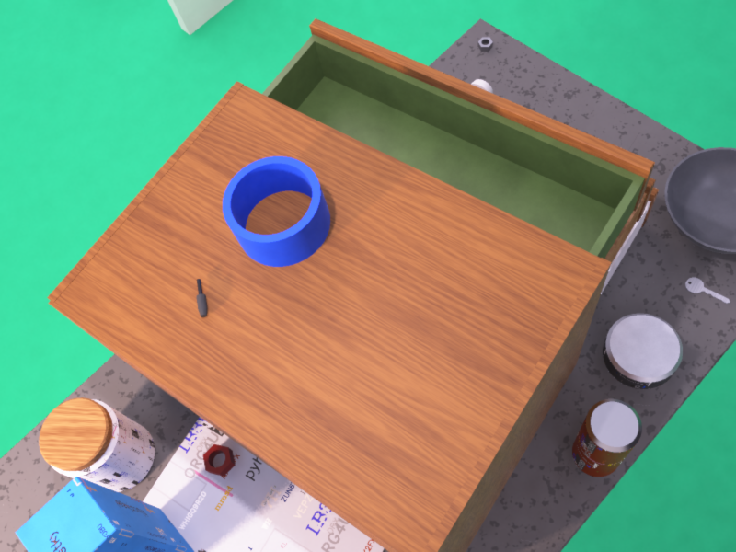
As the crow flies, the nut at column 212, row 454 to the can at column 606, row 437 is 46 centimeters.
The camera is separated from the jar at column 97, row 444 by 79 centimeters.
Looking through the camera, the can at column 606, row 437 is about 71 centimeters away.
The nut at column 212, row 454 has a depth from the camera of 89 centimeters.
